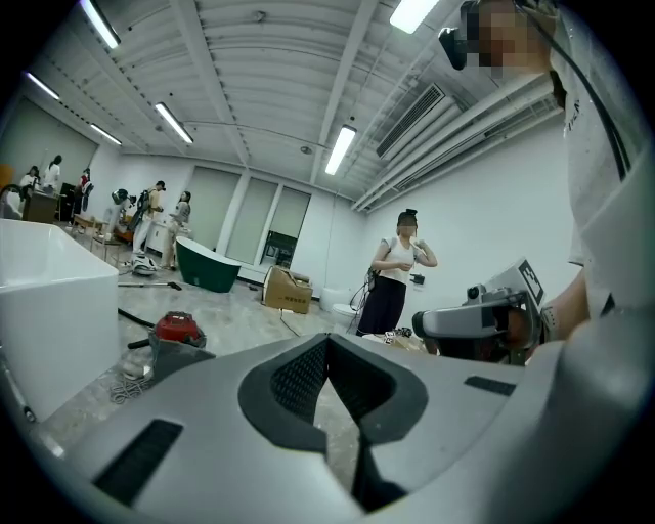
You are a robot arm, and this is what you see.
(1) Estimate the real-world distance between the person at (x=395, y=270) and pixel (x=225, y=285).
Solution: They're about 2.53 metres apart.
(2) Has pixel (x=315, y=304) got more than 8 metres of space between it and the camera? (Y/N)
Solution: N
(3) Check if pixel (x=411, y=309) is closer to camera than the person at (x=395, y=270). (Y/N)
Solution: N
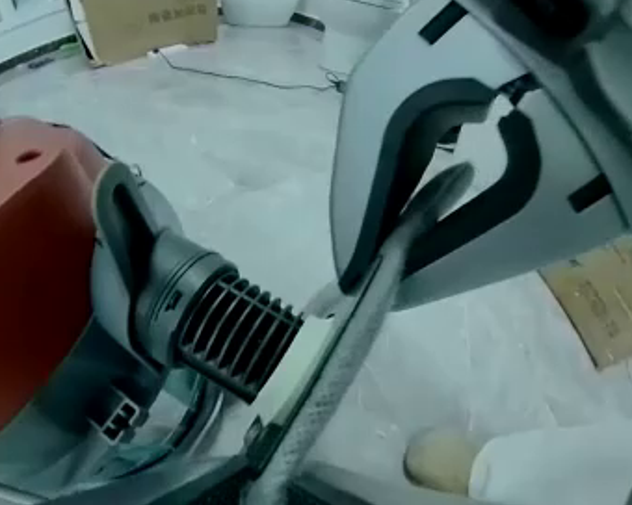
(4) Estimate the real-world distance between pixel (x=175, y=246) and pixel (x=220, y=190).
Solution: They're about 0.65 metres apart.
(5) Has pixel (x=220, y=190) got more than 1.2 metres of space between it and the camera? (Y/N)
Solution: N
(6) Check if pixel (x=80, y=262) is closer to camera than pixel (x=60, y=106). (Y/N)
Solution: Y
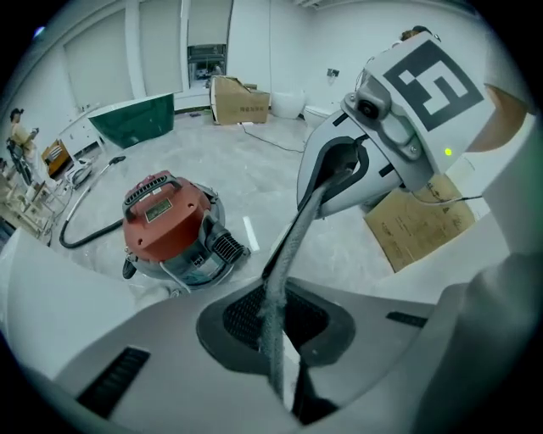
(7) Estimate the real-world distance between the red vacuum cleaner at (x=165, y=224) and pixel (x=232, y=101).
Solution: They're about 1.93 metres apart.
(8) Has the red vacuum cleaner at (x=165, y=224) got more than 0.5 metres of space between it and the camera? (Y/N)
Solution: N
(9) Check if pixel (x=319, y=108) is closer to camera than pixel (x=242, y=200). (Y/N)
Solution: N
